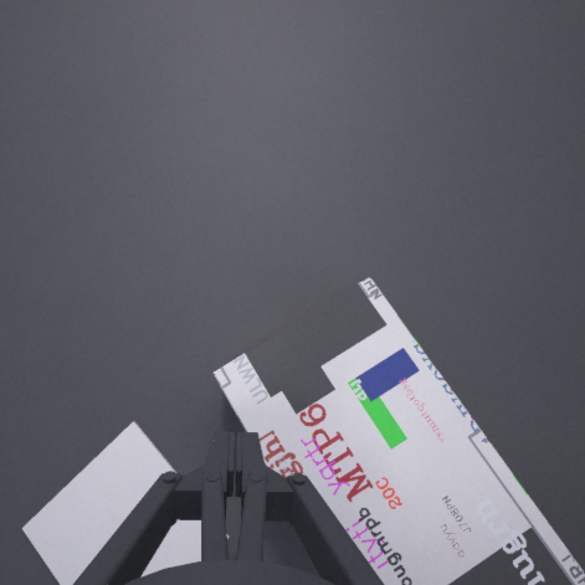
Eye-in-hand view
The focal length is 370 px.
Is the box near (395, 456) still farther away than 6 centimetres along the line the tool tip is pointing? no
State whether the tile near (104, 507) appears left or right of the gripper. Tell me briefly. Left for the tile near (104, 507).
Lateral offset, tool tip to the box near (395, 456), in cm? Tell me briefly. Approximately 8.3 centimetres right.
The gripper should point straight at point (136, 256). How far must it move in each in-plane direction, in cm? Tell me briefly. 7.6 centimetres left and 6.5 centimetres up should do it.
